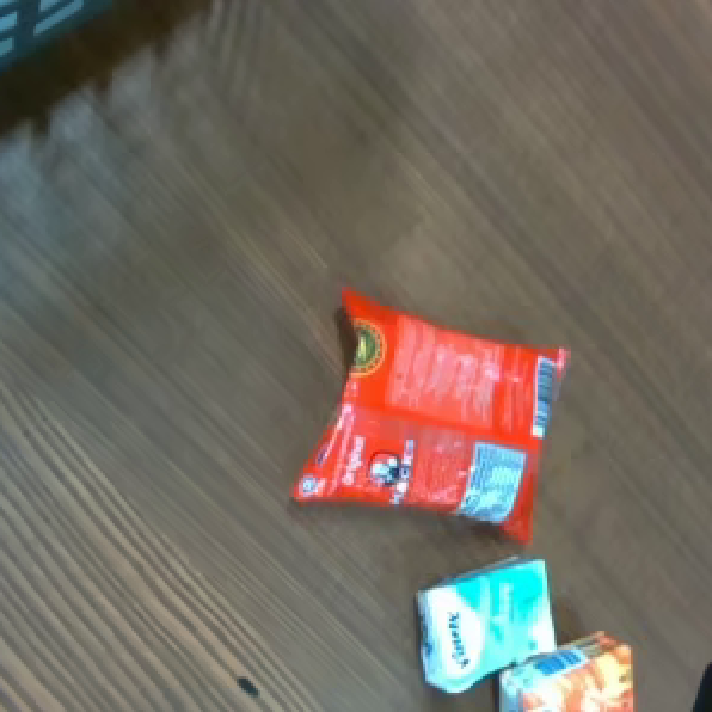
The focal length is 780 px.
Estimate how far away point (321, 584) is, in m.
0.40
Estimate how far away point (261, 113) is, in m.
0.40
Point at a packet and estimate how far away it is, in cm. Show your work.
Pixel: (438, 428)
Endpoints: (413, 506), (451, 330)
Size in the image = sqrt((451 - 413)**2 + (506 - 330)**2) = 180 px
Actual size ~ 9.0 cm
Distance from the camera = focal length * actual size / size in the image = 780 * 9.0 / 180 = 39.0 cm
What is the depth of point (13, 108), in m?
0.36
